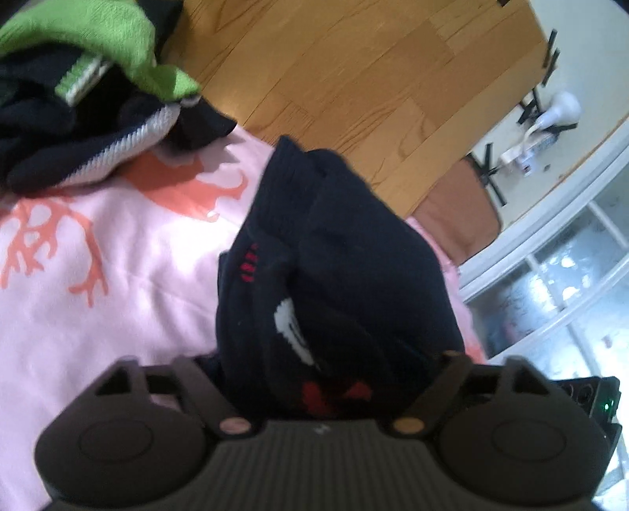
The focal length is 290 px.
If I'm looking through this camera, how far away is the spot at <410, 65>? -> 13.8 inches
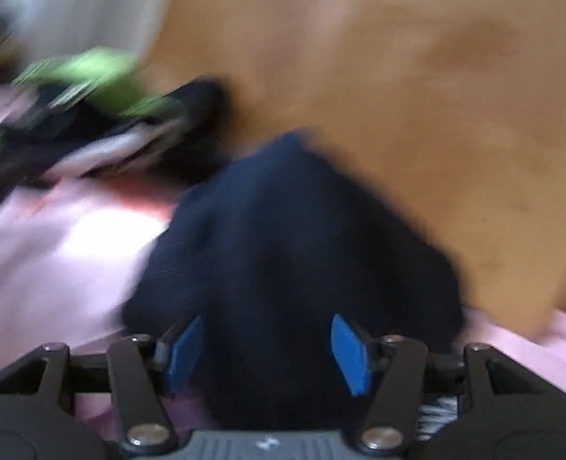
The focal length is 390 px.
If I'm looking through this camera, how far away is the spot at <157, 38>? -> 28.2 inches
